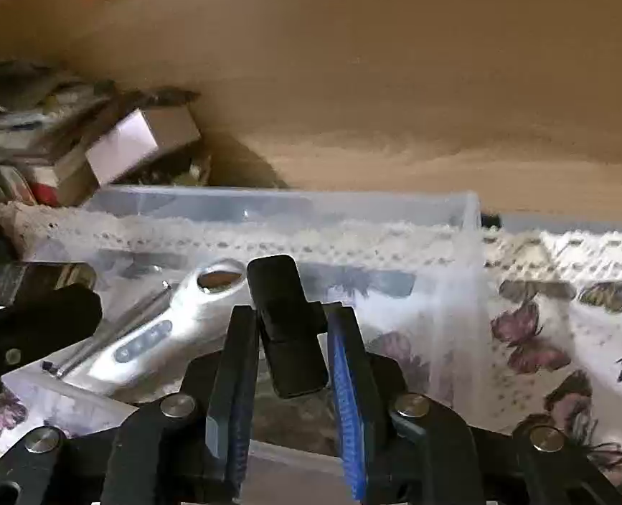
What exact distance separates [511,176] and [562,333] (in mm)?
149

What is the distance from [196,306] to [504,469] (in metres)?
0.21

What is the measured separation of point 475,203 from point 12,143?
1.090 feet

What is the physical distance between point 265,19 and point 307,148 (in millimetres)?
114

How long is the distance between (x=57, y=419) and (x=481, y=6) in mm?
389

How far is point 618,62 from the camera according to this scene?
0.816 feet

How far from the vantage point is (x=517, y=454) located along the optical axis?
0.226 feet

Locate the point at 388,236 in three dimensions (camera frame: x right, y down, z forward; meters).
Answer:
(0.055, -0.011, 0.309)

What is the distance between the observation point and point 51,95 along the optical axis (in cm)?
33.2

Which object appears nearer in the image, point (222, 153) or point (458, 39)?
point (458, 39)

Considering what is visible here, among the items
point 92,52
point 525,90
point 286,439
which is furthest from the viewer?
point 92,52

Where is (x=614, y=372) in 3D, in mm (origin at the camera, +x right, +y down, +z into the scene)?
(177, 74, 208)

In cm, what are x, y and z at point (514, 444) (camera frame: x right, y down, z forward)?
(3.9, 3.7, 7.2)

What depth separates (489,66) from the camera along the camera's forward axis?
0.28 metres

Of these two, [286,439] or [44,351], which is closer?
[44,351]

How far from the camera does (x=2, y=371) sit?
0.10 m

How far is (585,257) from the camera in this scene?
0.877 ft

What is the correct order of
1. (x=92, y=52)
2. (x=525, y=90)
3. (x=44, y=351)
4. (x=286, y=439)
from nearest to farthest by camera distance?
(x=44, y=351), (x=286, y=439), (x=525, y=90), (x=92, y=52)

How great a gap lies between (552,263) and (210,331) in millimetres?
230

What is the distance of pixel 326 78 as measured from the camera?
1.063 feet

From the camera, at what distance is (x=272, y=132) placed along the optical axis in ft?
1.20

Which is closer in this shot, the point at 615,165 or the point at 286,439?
the point at 286,439

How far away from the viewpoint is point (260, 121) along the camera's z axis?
14.21 inches
